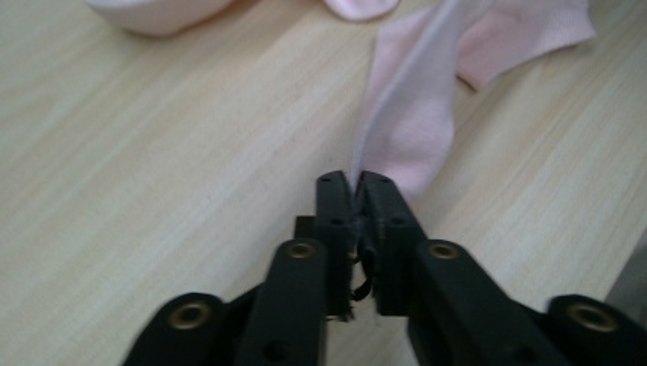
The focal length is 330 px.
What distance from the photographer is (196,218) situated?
0.138 metres

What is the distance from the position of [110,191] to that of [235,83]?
0.244 feet

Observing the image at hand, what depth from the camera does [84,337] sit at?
0.407ft

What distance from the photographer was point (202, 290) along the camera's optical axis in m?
0.128

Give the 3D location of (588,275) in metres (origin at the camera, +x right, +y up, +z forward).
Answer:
(0.099, -0.035, 0.123)

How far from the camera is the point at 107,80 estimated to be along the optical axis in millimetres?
164

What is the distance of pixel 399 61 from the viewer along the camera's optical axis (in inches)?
5.74

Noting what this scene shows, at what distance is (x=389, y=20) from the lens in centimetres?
16.9

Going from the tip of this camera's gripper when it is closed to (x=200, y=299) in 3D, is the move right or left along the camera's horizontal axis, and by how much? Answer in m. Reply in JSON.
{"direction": "left", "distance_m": 0.033}

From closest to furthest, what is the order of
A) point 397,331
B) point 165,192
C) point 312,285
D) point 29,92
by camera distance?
point 312,285 → point 397,331 → point 165,192 → point 29,92

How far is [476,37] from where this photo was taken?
16.1cm

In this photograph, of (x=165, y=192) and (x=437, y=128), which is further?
(x=165, y=192)

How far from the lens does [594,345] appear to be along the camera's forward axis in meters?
0.051

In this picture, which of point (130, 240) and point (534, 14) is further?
point (534, 14)

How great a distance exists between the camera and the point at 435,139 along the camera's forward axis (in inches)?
4.74

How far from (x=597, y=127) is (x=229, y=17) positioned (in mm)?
183

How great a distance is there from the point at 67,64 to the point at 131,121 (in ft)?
0.175

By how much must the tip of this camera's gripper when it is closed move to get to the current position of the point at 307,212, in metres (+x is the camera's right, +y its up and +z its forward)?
(-0.016, -0.005, 0.023)

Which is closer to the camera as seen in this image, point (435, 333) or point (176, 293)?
point (435, 333)

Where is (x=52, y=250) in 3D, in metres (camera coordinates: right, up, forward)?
(-0.112, -0.028, 0.136)

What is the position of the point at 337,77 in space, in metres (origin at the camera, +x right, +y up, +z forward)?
(0.007, 0.051, 0.158)

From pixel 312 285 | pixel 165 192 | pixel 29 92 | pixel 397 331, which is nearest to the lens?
pixel 312 285

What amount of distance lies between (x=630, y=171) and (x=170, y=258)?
0.192 m

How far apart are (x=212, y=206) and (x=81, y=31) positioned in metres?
0.129

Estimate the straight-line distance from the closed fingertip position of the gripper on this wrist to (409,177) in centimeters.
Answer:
2.5

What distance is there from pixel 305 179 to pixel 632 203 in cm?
13.2

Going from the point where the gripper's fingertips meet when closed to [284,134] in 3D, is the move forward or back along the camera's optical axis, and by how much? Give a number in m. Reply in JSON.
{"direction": "forward", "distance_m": 0.036}
